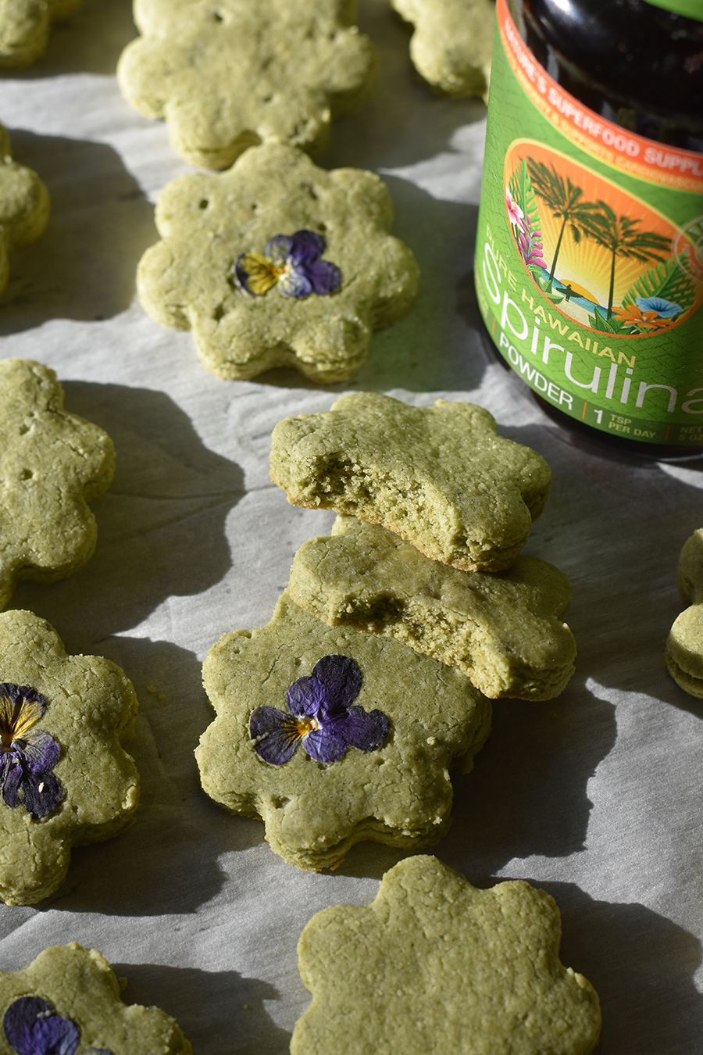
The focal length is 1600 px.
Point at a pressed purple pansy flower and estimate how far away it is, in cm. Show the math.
Position in the image: (319, 717)
Endpoints: (252, 738), (382, 711)
Apparent span = sqrt((382 - 252)**2 + (738 - 711)**2) = 133 px
Real span ~ 2.9 cm
Distance = focal length * real span / apparent span = 1600 * 2.9 / 133 = 34.9 cm
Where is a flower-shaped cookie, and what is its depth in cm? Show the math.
Position in the image: (335, 735)
Endpoints: (211, 702), (468, 769)
Apparent span = sqrt((468 - 211)**2 + (769 - 702)**2) = 266 px
Real span ~ 5.8 cm
Distance = focal length * real span / apparent span = 1600 * 5.8 / 266 = 34.9 cm
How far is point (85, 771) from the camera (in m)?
0.34
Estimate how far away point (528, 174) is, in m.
0.34
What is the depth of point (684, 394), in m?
0.35
